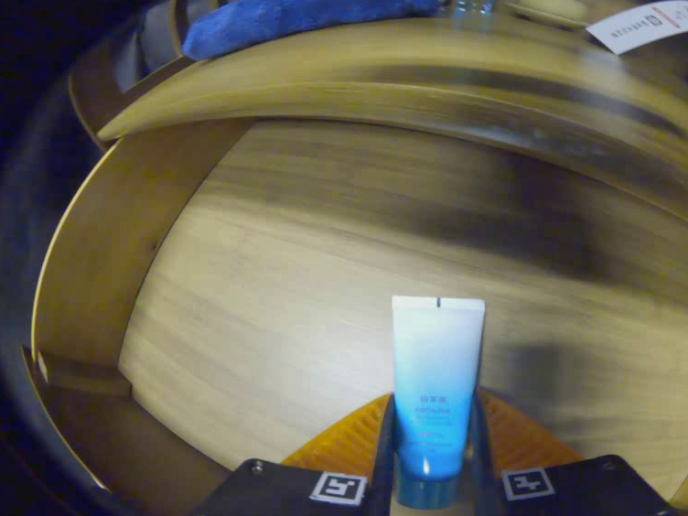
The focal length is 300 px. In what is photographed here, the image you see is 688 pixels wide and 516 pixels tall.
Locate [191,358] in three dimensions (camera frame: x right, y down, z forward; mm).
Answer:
(-111, 72, 178)

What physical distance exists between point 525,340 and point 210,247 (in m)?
0.217

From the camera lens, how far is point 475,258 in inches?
6.04

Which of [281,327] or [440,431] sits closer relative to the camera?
[440,431]

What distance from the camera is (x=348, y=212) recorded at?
18.6 centimetres

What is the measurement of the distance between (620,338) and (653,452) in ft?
0.341

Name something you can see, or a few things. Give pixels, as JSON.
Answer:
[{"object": "rolled blue towel", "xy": [309, 5]}, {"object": "bench", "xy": [408, 64]}, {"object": "small pale dish", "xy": [549, 0]}, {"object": "open drawer", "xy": [89, 247]}, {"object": "white card", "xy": [657, 24]}]

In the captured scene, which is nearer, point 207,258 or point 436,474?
point 436,474

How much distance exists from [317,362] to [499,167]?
0.586 feet

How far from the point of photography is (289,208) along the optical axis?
20.0 centimetres

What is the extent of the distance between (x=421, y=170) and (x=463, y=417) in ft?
0.549

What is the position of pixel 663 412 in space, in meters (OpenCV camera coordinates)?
(0.186, 0.109, 0.076)

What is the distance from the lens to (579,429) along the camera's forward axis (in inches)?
3.81

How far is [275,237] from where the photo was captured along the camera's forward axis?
0.194m

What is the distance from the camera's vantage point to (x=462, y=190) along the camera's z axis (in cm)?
17.2

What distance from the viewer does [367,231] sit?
177mm

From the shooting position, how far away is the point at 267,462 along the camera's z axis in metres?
0.071

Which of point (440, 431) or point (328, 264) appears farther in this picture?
point (328, 264)
